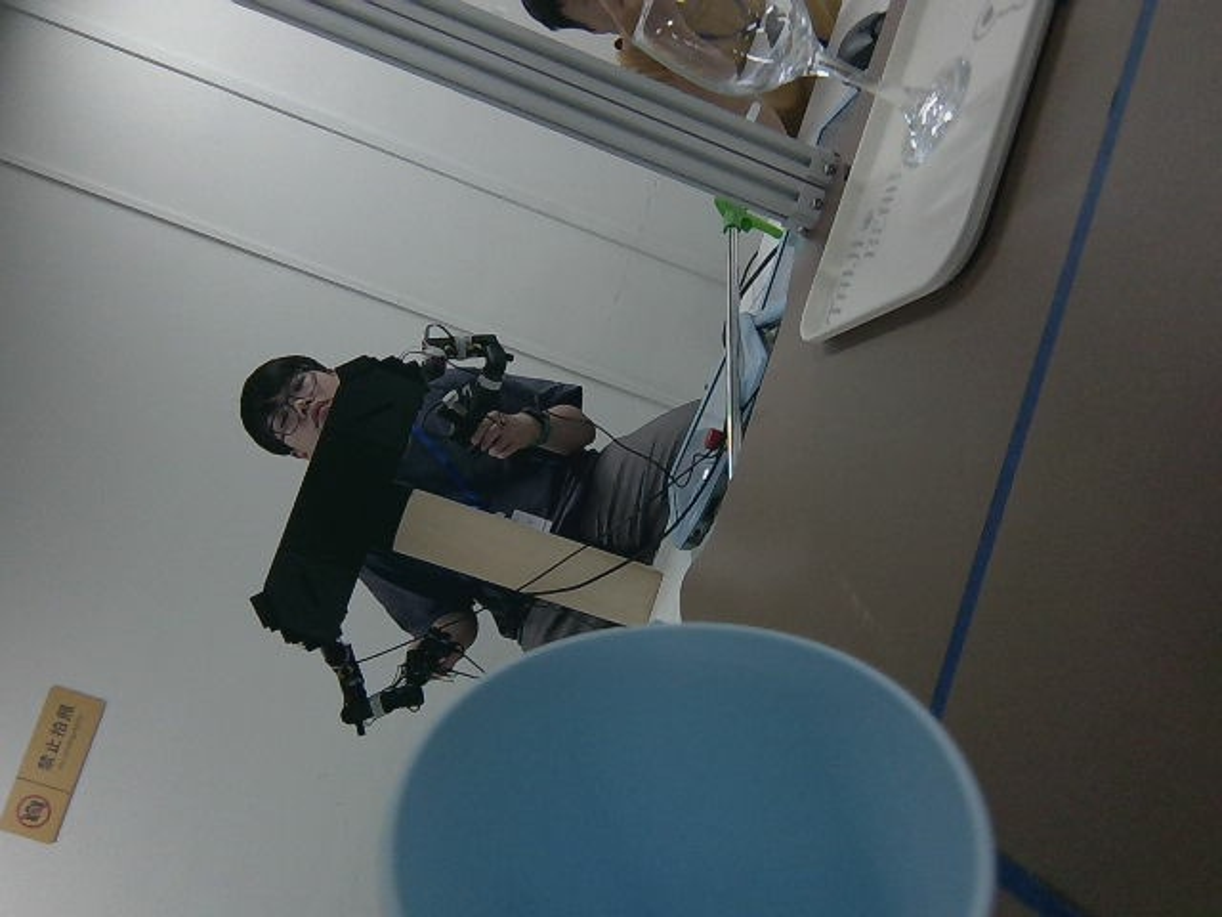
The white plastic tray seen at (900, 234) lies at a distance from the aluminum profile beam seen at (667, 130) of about 254 millimeters.
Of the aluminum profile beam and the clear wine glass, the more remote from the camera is the aluminum profile beam.
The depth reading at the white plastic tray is 547 millimeters.
